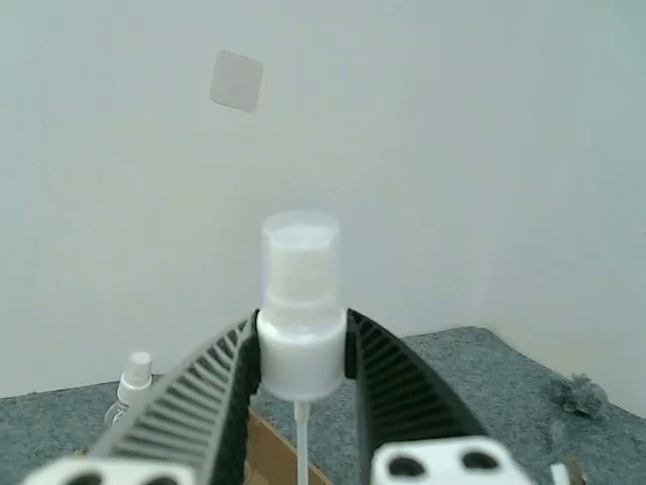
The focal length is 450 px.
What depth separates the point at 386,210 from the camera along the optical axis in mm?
681

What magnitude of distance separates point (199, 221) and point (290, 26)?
243mm

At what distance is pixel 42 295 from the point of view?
19.13 inches

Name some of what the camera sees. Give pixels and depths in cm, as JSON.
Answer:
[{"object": "plain white wall", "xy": [454, 151], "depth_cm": 71.1}]

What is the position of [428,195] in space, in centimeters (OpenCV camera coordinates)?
(16.7, -8.0, 71.5)

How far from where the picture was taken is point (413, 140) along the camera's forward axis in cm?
66.0

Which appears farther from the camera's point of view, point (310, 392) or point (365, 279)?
point (365, 279)

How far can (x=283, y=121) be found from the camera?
0.55 meters

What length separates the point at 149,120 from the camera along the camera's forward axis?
47.2 centimetres

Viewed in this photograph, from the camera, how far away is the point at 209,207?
536 millimetres

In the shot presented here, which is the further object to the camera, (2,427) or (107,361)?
(107,361)

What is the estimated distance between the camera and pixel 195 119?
49.4cm

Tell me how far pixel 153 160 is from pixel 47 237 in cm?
13.2

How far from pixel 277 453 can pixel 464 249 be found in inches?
20.63

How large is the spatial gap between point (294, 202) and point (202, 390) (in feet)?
1.67

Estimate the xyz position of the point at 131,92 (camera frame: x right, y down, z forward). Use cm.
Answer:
(-18.9, -15.3, 45.6)

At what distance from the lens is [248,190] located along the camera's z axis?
55.4 cm

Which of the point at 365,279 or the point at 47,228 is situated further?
the point at 365,279
